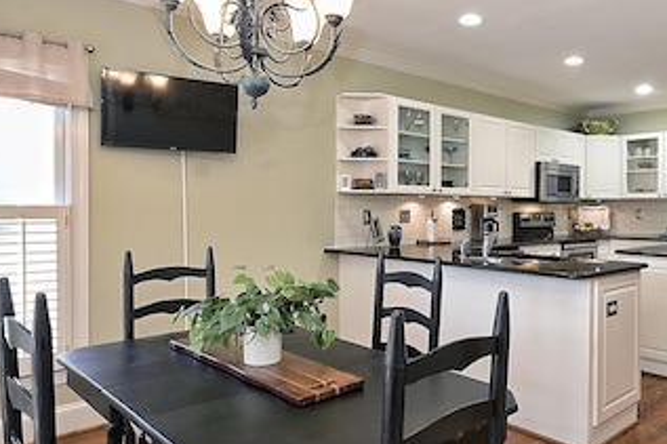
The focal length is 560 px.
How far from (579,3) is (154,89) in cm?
258

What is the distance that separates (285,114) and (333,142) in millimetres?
459

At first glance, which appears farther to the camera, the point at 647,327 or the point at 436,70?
the point at 436,70

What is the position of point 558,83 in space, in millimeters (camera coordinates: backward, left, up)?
(-5289, -2283, 1402)

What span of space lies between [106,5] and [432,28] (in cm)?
200

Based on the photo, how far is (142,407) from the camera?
65.3 inches

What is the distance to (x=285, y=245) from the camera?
4133 mm

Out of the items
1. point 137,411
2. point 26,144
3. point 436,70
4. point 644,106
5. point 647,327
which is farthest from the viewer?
point 644,106

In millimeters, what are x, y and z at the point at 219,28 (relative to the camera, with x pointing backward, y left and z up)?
(-2342, 424, 774)

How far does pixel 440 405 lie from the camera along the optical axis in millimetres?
1523

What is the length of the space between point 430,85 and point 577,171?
2248 millimetres

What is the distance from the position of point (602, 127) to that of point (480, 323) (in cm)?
405

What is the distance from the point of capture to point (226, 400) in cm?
168

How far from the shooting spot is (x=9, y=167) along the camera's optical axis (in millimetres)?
3242

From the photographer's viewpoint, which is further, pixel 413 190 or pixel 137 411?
pixel 413 190

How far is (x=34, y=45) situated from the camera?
319 cm

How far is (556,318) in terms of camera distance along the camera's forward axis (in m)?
2.90

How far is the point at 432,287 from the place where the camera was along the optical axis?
2.27 metres

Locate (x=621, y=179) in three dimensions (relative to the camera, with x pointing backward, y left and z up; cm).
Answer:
(-600, -336, 49)

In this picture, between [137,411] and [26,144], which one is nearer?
[137,411]

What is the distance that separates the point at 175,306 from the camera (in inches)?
102

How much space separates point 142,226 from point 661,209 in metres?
5.51

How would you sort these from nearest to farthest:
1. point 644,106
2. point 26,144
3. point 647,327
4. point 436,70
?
point 26,144
point 647,327
point 436,70
point 644,106
